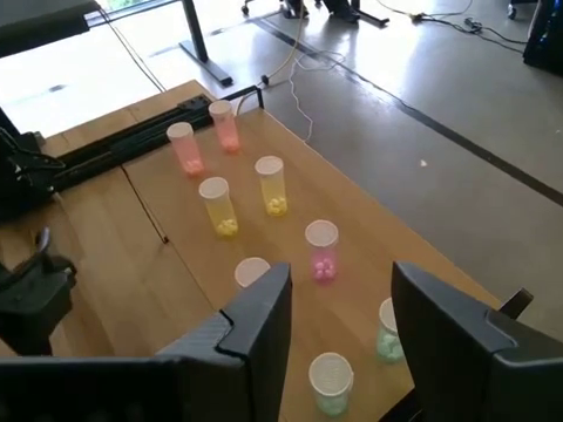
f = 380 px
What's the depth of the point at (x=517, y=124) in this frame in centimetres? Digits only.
197
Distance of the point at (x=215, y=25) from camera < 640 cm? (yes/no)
yes
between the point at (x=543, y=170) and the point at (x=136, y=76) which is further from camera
point at (x=136, y=76)
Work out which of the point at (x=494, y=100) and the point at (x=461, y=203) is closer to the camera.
point at (x=461, y=203)
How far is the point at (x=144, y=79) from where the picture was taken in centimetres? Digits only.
266
